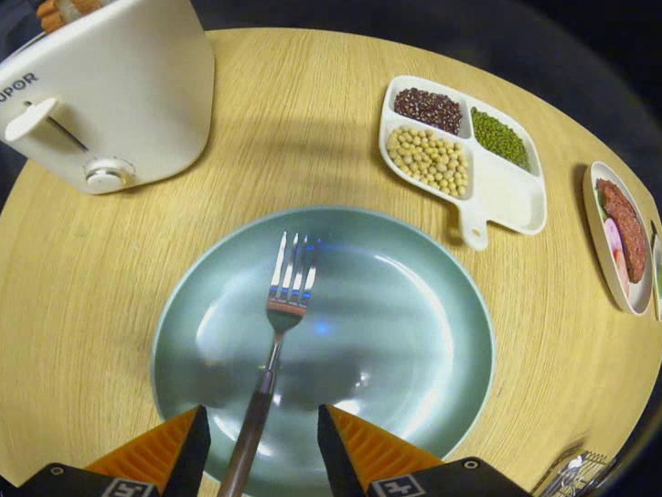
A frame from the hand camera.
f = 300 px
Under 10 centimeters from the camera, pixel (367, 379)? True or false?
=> false
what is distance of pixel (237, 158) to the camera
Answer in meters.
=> 0.217 meters
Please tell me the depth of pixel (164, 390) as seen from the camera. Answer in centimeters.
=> 13.1 centimeters
